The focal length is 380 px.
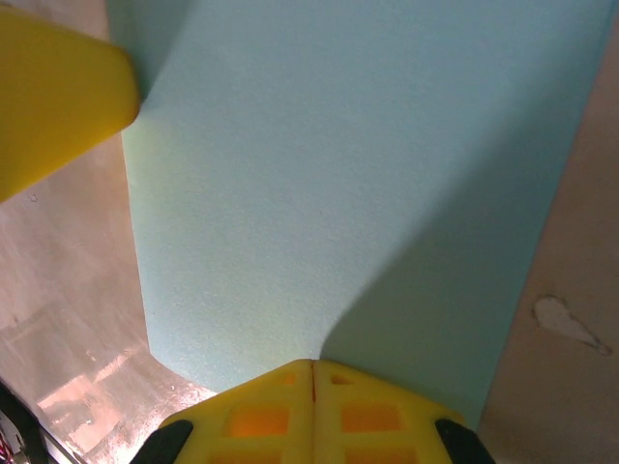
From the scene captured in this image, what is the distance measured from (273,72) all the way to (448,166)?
3.8 cm

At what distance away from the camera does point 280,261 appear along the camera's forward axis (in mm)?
88

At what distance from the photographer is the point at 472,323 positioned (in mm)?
67

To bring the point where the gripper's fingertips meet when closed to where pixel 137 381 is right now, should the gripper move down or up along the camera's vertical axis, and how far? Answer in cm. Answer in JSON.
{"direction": "down", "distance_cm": 2.4}

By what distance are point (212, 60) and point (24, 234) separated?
0.145m

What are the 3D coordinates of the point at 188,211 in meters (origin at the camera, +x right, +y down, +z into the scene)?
(-0.032, -0.007, 0.101)

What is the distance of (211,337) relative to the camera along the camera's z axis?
0.114 metres

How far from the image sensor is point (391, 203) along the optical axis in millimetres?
69

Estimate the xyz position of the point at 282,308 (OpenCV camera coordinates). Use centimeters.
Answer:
(-0.7, 1.8, 9.3)

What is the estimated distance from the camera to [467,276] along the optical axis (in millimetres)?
65

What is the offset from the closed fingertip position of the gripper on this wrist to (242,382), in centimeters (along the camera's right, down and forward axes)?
(-2.1, 0.8, 1.9)

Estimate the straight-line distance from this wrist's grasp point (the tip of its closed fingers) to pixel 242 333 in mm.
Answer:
24

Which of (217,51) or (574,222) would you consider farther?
(217,51)

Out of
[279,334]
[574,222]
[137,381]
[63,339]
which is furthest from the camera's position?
[63,339]

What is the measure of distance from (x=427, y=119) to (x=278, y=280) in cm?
5.0

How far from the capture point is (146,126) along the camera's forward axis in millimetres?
99

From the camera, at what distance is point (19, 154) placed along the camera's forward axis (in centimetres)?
6.5

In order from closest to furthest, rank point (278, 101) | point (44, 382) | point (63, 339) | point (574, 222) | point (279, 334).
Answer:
point (574, 222), point (278, 101), point (279, 334), point (63, 339), point (44, 382)

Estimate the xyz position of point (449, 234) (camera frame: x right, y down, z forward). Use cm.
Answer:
(2.4, 0.0, 6.5)

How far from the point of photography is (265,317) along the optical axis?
0.098 m

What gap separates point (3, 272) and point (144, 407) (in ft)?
0.391

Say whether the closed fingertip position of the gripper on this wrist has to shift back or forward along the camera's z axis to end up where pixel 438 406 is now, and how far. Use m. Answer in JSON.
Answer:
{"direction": "back", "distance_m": 0.022}

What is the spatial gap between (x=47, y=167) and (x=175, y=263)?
47 mm

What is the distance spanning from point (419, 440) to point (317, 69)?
0.212 feet

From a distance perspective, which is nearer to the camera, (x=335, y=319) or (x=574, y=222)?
(x=574, y=222)

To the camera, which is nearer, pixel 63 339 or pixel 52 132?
pixel 52 132

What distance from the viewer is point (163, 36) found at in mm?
86
